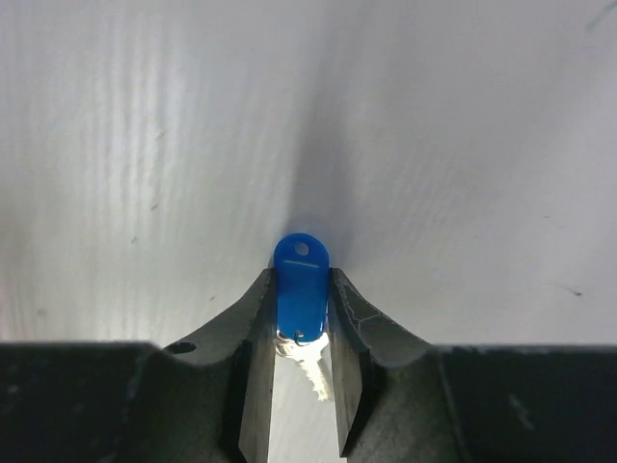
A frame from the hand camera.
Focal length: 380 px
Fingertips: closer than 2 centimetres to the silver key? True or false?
False
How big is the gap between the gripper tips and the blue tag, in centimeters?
Approximately 1.2 centimetres
